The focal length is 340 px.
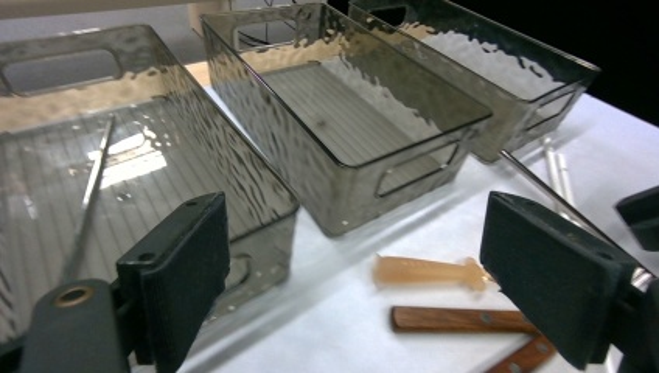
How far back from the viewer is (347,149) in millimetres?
334

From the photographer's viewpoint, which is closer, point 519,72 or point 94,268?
point 94,268

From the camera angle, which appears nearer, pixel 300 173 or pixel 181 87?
pixel 300 173

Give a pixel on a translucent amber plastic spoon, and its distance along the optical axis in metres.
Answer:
(431, 275), 0.238 metres

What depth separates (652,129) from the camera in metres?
0.438

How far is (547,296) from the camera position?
2.91 inches

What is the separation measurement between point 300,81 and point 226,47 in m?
0.128

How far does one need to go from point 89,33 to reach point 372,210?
28.5cm

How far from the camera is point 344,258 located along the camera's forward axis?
9.82 inches

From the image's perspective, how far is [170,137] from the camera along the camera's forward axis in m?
0.316

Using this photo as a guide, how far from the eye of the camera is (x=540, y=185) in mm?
319

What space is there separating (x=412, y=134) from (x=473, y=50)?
209 millimetres

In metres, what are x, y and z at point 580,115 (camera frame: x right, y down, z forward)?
(0.331, -0.094, 0.441)

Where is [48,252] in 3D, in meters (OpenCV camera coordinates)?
(-0.188, 0.044, 0.224)

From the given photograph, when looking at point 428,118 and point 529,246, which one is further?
point 428,118

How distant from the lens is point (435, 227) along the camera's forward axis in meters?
0.281

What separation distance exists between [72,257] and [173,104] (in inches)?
7.10

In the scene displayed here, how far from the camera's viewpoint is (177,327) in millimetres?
68
